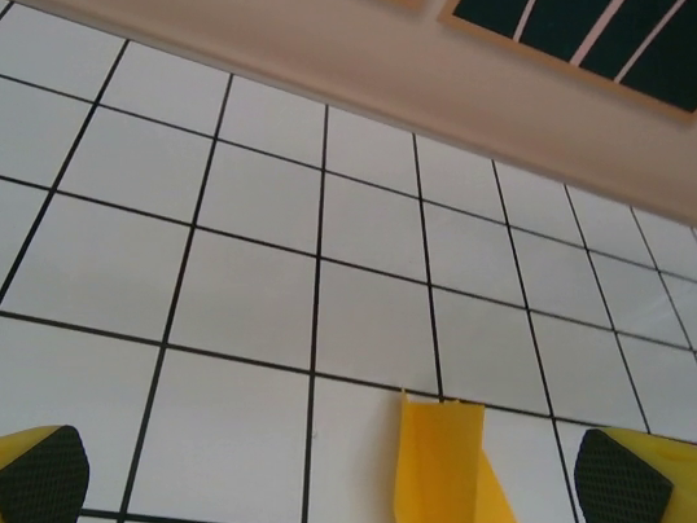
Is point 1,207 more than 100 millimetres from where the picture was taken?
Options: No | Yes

Yes

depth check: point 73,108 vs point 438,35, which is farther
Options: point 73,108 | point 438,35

point 438,35

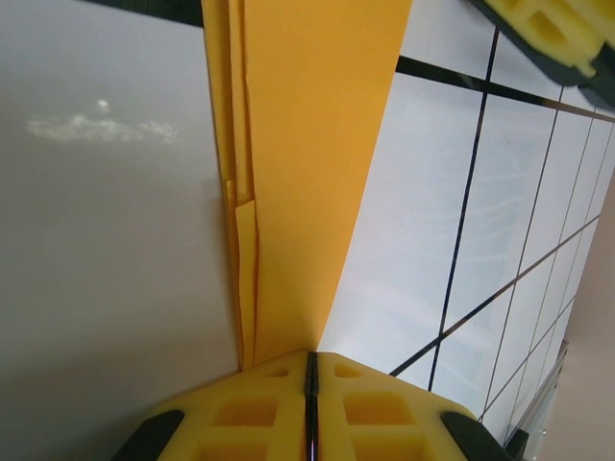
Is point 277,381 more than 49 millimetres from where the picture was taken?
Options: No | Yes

Yes

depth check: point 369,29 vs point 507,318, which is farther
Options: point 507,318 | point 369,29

point 507,318

